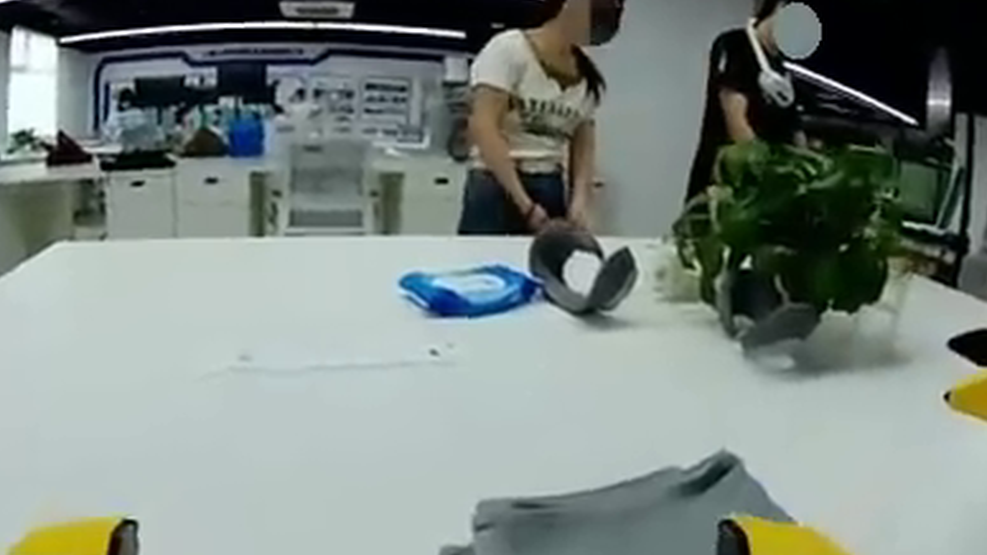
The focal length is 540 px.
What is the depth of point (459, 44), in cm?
562.1
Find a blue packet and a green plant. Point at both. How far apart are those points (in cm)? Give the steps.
Blue packet: pixel (494, 286), depth ≈ 75.9 cm
Green plant: pixel (792, 215), depth ≈ 61.0 cm
Difference in the image plane ≈ 40.5 cm
Depth difference = 75.9 - 61.0 = 14.9 cm
Distance = √(difference in the image plane² + depth difference²) = √(40.5² + 14.9²) = 43.2 cm
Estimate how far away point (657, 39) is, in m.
3.066
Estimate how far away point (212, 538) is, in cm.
28.1
